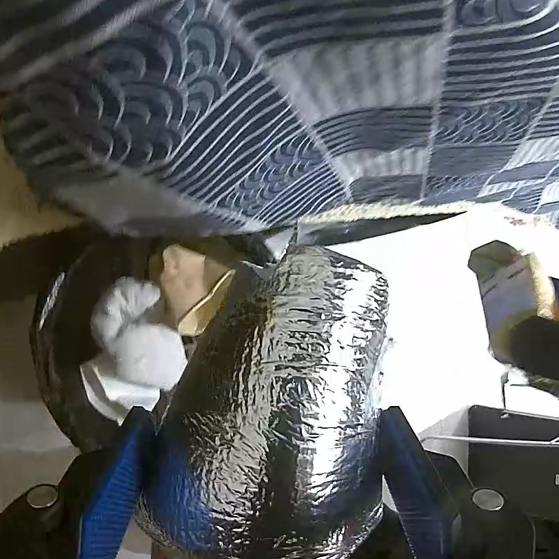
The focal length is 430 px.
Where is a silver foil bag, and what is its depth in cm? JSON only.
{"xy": [265, 480], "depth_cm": 8.6}
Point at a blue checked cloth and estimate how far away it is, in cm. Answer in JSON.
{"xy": [226, 38], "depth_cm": 12.4}
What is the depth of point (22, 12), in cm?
7.0
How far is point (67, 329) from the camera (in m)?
0.349
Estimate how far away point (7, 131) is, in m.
0.124
